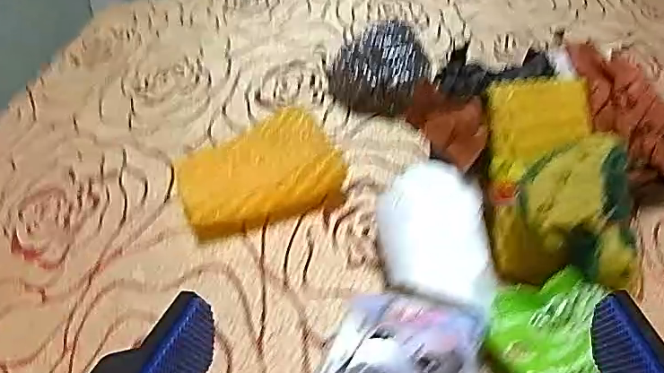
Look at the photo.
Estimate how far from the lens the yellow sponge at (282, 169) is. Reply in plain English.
In this image, the depth of the yellow sponge at (282, 169) is roughly 25.6 cm.
